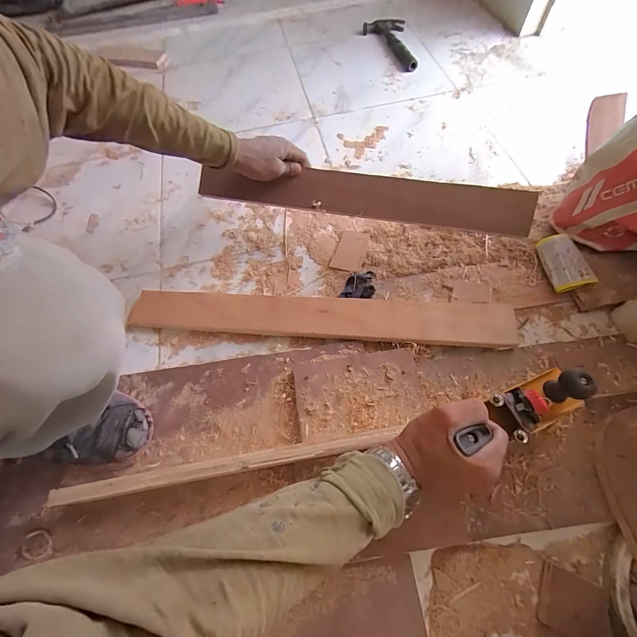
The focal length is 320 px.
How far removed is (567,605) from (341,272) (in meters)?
0.548

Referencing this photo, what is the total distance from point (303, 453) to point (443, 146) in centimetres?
82.6

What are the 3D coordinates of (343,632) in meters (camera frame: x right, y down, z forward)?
(0.029, 0.366, 0.372)

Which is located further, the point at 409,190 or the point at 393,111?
the point at 393,111

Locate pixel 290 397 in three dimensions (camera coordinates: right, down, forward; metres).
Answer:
(-0.043, 0.121, 0.492)

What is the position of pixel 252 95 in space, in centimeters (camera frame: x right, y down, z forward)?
(-23.8, -80.1, 114.8)

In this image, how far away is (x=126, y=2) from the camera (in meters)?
1.360

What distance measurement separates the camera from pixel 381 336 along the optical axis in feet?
1.725

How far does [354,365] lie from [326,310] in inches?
4.52

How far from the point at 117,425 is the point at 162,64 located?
4.137 ft

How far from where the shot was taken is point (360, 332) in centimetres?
53.0

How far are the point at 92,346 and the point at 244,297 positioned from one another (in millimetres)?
376

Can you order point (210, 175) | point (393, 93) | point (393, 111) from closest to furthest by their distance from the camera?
point (210, 175) < point (393, 111) < point (393, 93)

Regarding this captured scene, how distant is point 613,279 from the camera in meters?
0.572

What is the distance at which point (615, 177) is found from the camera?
0.553 m

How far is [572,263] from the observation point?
0.548 metres

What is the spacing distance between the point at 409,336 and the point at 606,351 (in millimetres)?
295

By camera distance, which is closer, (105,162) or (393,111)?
(105,162)

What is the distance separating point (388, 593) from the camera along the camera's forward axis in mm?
385

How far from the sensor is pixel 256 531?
238 millimetres

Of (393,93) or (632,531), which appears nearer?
(632,531)

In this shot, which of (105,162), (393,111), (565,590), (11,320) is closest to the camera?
(11,320)

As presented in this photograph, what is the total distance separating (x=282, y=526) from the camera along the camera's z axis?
24.3 centimetres
